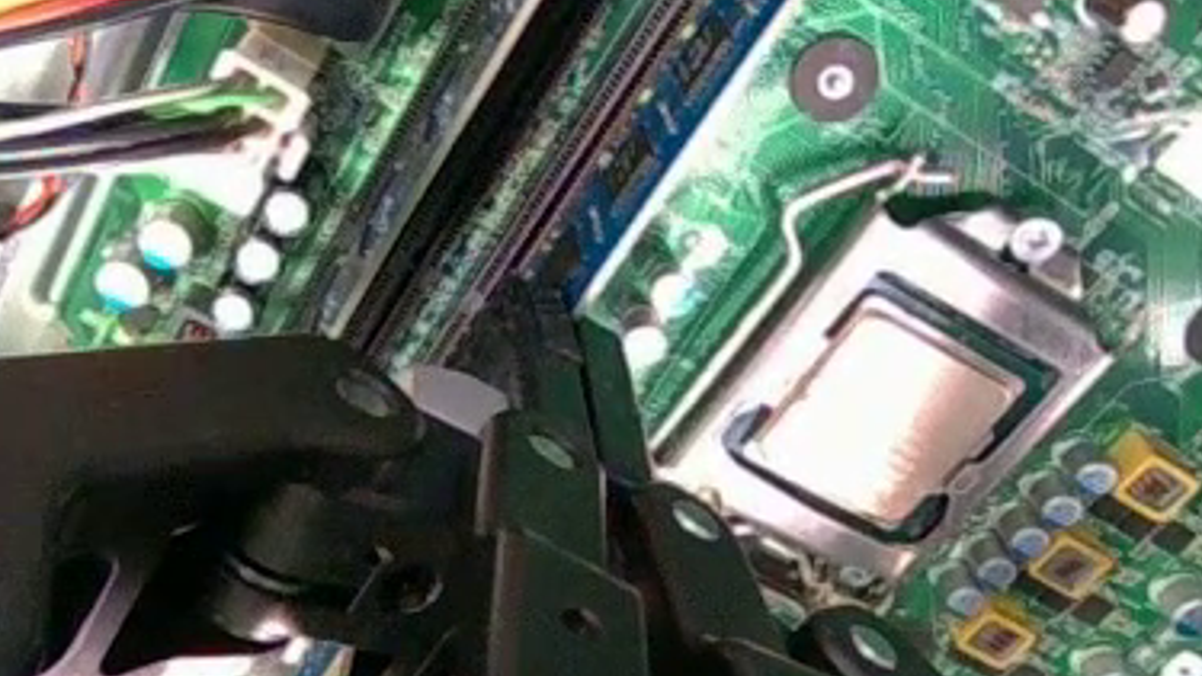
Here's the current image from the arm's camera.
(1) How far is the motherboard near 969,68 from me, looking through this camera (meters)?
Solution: Looks like 0.171 m.
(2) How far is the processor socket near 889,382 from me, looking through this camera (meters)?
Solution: Looks like 0.191 m.
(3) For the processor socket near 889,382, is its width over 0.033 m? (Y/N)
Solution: Y
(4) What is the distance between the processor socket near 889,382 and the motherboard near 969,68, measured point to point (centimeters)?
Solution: About 4.6 cm.
